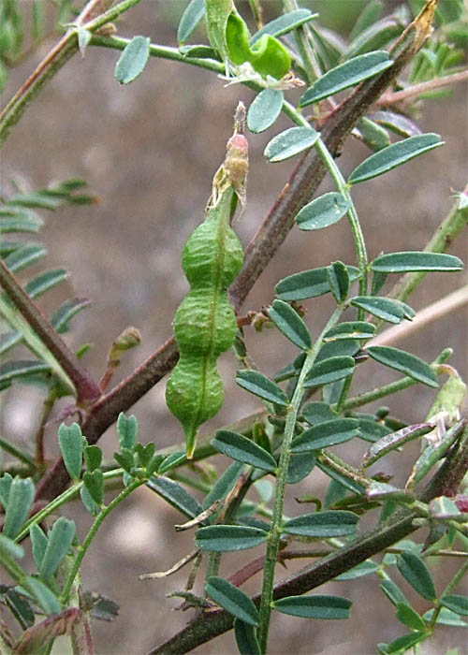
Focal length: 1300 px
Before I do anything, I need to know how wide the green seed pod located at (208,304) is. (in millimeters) Around 6 millimeters.
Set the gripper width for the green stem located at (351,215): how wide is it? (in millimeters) Around 1 millimeter.
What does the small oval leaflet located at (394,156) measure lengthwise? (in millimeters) Around 13 millimeters.
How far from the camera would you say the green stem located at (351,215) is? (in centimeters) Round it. Around 17 centimeters.
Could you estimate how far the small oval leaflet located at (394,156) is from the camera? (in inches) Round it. Around 7 inches.
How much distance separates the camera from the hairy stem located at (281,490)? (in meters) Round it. Around 0.15 meters.
